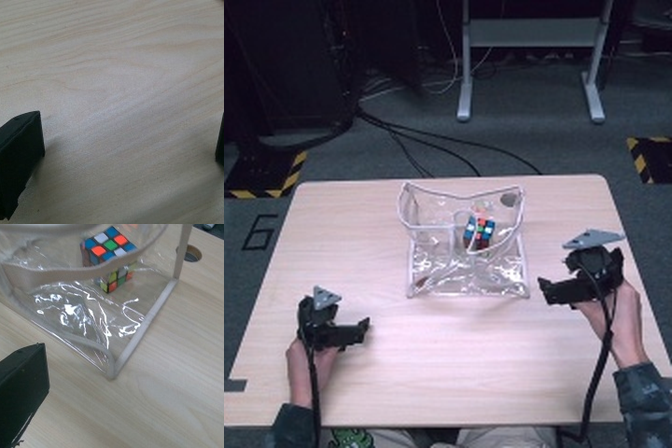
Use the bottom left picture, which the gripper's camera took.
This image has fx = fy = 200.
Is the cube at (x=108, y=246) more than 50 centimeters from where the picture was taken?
no

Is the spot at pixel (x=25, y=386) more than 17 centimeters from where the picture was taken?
no

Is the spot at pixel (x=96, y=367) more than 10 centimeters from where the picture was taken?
yes

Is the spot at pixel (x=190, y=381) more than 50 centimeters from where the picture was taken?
no

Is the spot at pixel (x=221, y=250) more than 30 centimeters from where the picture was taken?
yes

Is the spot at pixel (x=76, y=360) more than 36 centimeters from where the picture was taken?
no

